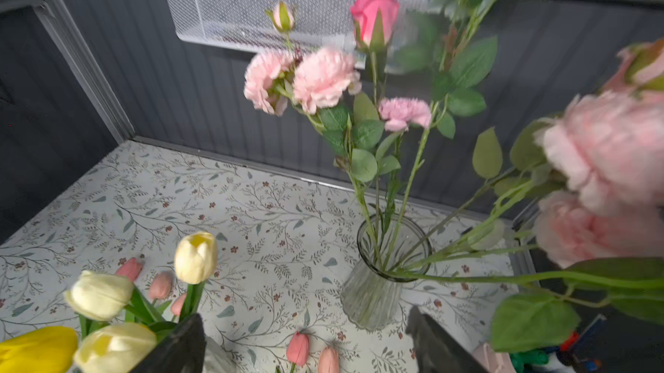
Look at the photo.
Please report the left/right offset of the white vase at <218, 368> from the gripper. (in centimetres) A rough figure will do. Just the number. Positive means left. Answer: +14
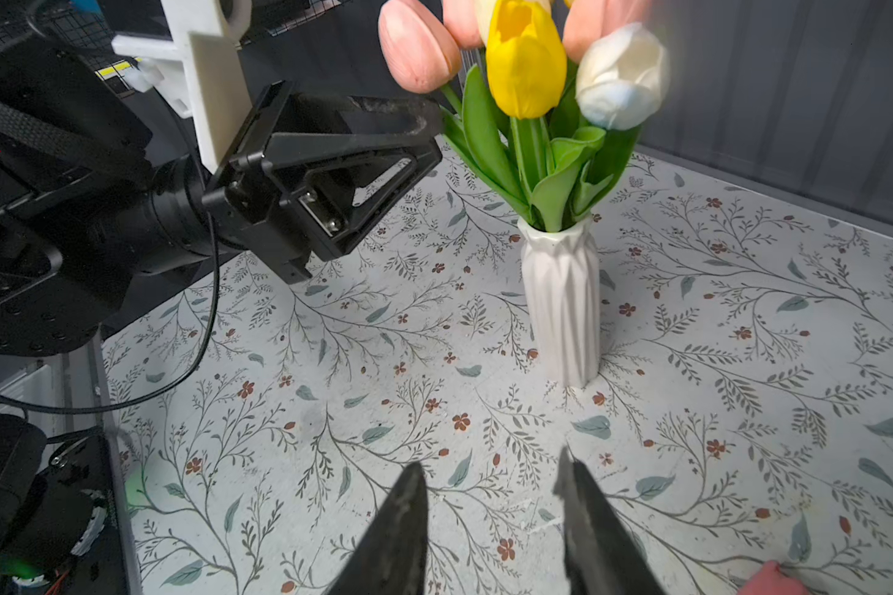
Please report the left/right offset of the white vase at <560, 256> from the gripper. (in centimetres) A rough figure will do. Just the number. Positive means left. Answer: -4
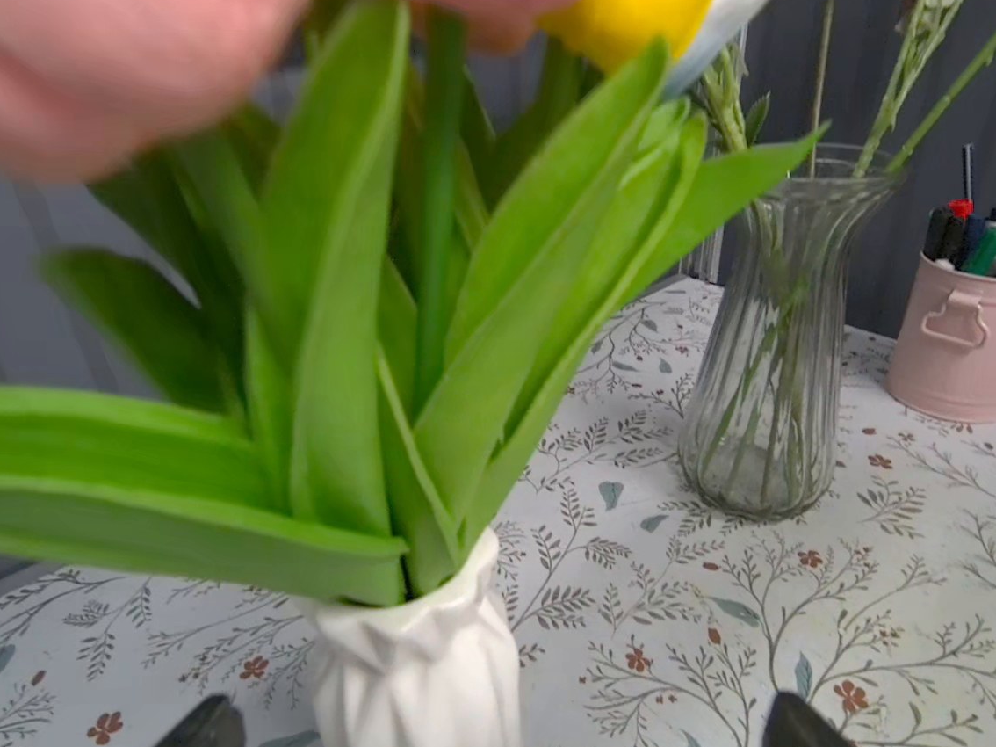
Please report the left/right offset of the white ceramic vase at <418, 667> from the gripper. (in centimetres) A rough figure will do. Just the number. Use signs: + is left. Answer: +2
